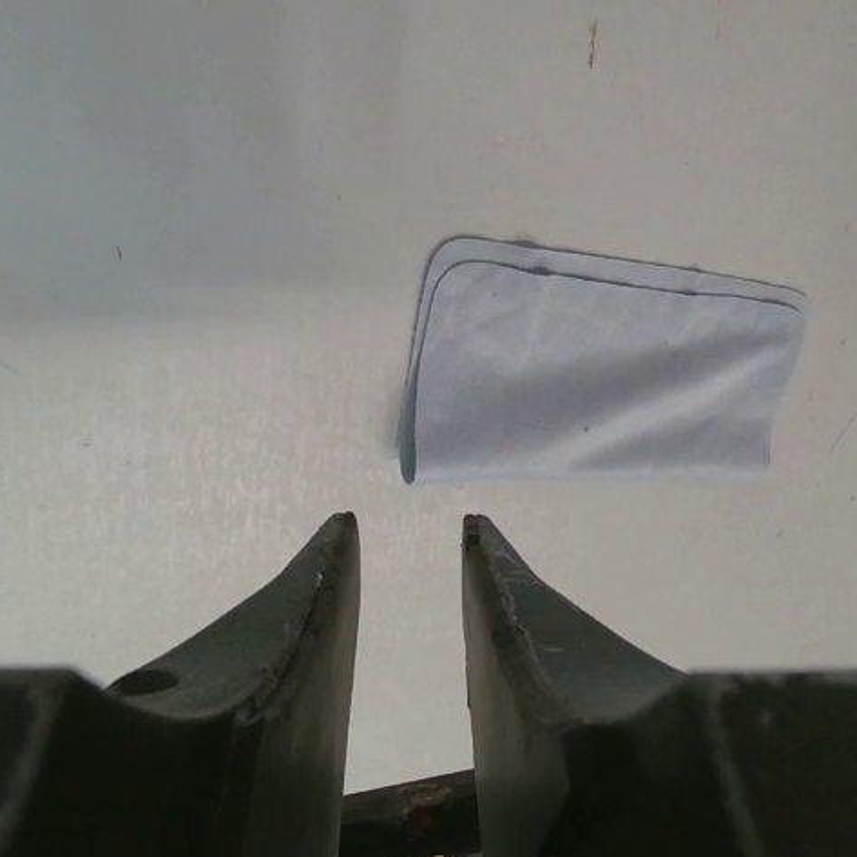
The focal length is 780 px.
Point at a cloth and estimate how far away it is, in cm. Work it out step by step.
Pixel: (602, 366)
Edge pixels: (589, 477), (617, 259)
Size in pixels = √((617 − 589)² + (477 − 259)²) = 220 px
True size ≈ 6.9 cm
Depth = focal length × true size / size in pixels = 780 × 6.9 / 220 = 24.5 cm
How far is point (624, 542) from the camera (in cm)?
26.8
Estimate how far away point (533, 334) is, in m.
0.223
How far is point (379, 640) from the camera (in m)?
0.243
